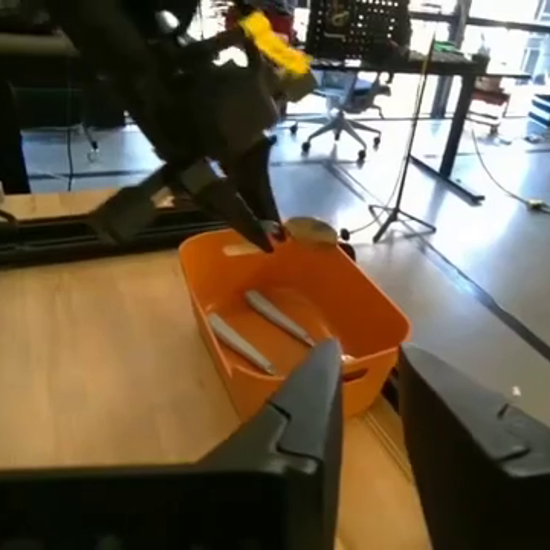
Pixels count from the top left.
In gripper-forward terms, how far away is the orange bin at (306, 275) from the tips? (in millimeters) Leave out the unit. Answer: 384
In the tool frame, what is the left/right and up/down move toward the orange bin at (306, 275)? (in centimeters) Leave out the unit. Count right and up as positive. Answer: (-4, -12)
